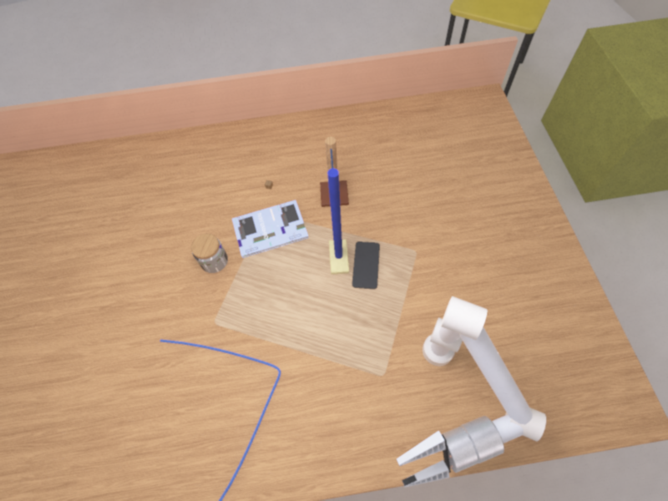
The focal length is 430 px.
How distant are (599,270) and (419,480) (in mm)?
1520

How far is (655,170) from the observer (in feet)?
6.338

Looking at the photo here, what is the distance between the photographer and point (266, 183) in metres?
1.331

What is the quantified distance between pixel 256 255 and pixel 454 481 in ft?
3.599

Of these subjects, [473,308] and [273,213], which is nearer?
[473,308]

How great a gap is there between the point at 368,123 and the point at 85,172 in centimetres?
95.6

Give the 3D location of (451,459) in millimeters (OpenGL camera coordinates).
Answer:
(228, -407, -832)

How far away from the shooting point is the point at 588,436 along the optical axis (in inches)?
38.02

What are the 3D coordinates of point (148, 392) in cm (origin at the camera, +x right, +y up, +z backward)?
(-45.9, -35.1, -105.4)

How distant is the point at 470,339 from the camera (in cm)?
74.7

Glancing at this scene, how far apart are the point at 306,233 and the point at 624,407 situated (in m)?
0.897

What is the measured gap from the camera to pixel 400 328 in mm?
1106

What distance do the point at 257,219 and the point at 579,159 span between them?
1.672 meters

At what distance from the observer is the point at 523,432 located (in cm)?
84.9

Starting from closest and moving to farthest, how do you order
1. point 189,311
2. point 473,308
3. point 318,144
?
point 473,308 < point 189,311 < point 318,144

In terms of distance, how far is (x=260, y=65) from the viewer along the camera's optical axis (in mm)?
2693

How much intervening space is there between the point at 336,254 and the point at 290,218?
0.658 feet

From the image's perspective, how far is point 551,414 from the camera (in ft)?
3.251

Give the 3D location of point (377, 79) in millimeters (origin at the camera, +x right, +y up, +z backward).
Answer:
(147, 574, -1436)

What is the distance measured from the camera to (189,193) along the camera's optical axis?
1349 mm

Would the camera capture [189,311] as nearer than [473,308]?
No

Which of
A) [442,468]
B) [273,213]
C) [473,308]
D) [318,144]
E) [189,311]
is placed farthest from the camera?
[318,144]
